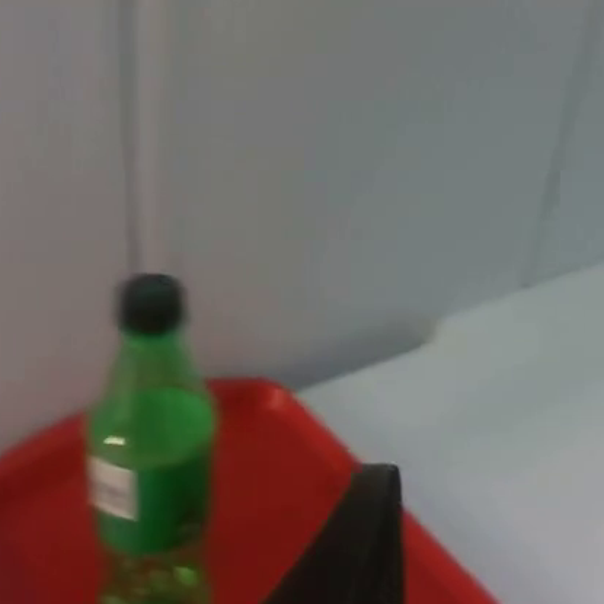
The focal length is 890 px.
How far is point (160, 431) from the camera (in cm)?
42.6
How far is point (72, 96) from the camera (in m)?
0.486
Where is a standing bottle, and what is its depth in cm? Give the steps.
Position in the image: (149, 453)
Edge pixels: (88, 443), (213, 443)
Span in the image = 213 - 88 = 125 px
Real span ~ 5.8 cm
Depth = focal length * real span / span in the image = 890 * 5.8 / 125 = 41.3 cm
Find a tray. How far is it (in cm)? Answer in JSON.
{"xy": [290, 498], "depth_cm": 61.9}
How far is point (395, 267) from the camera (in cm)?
74.5
